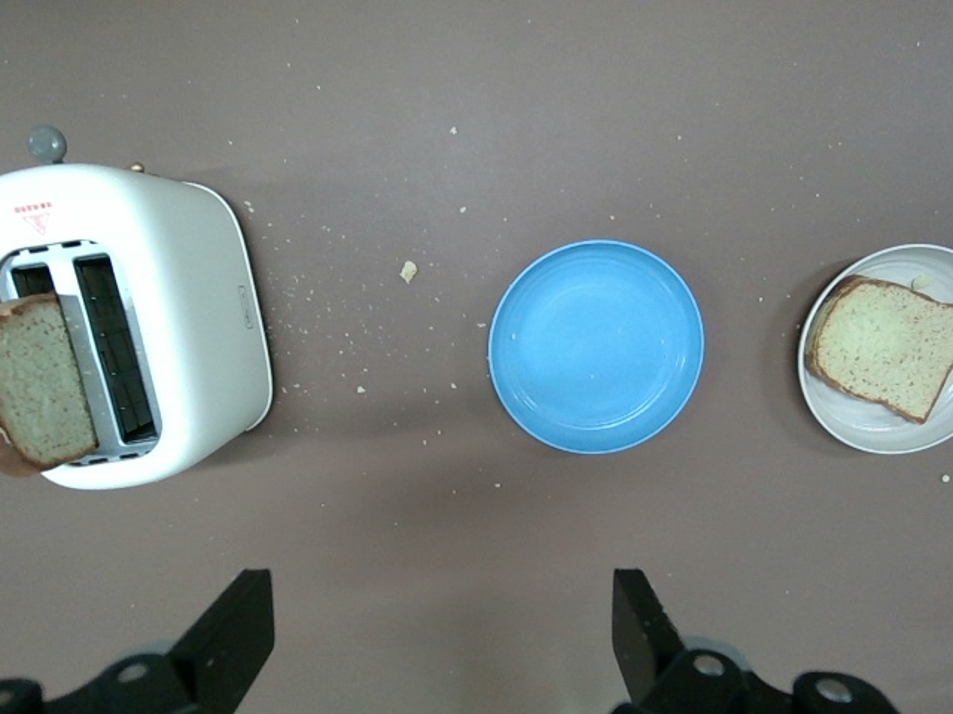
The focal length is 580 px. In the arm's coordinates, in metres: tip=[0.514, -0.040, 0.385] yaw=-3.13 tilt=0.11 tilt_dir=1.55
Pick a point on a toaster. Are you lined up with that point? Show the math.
Toaster: pixel (166, 329)
Going straight down, the gripper lands at: (471, 345)
Offset right in the image ≈ -0.203 m
Offset up in the image ≈ 0.042 m
Image right, in the arm's axes = (cos(yaw), sin(yaw)) = (cos(-3.13), sin(-3.13)) = (-1.000, -0.012)
Image up, in the arm's axes = (-sin(yaw), cos(yaw)) = (0.012, -1.000)
Move = offset right * image right + offset up * image up = -0.203 * (-1.000, -0.012) + 0.042 * (0.012, -1.000) = (0.204, -0.040) m
Goal = tip + move = (0.514, -0.040) + (0.204, -0.040) = (0.718, -0.080) m
Length of the move = sqrt(0.204^2 + (-0.040)^2) = 0.208 m
Lined up (within 0.02 m)? 0.208 >= 0.02, so no
